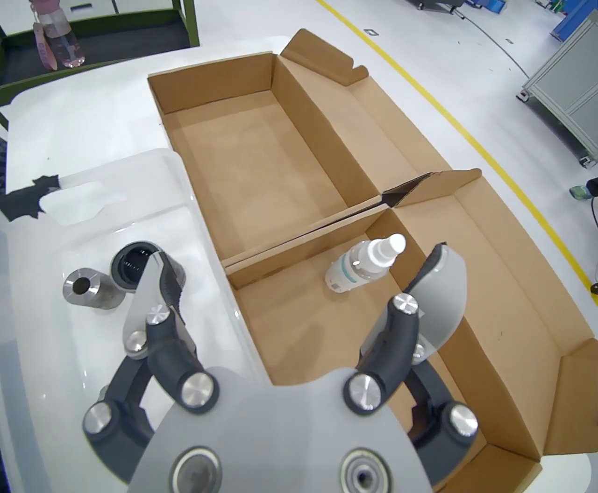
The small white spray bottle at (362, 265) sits 20.5 centimeters from the camera.
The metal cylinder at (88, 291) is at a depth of 21.8 centimeters.
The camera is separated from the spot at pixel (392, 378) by 6.5 centimeters.
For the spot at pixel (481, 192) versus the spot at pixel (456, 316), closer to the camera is the spot at pixel (456, 316).
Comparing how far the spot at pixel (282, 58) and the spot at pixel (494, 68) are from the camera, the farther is the spot at pixel (494, 68).
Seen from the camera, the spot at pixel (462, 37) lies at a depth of 227.3 centimeters.
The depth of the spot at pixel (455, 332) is 25.0 centimeters.
